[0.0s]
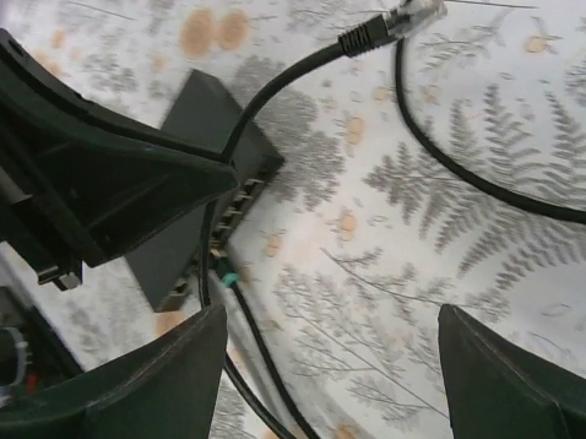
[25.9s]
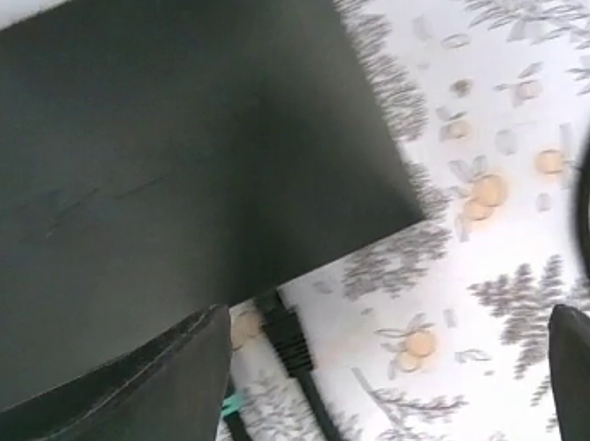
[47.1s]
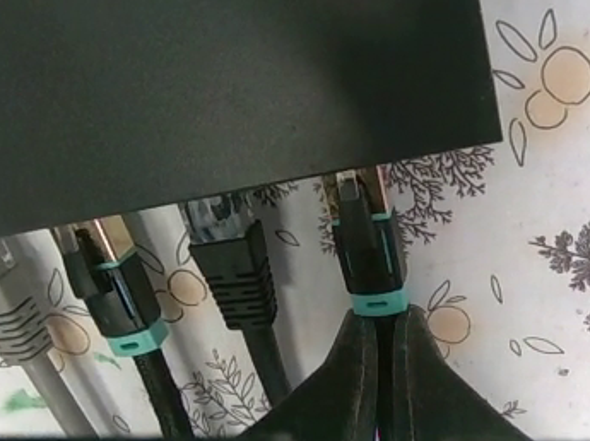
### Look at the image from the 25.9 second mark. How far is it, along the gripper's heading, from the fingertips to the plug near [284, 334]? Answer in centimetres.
3.7 centimeters forward.

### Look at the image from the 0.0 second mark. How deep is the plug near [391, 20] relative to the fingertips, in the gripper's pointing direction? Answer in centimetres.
10.9 centimeters or so.

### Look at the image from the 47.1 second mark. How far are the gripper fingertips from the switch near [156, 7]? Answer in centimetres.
7.9 centimeters.

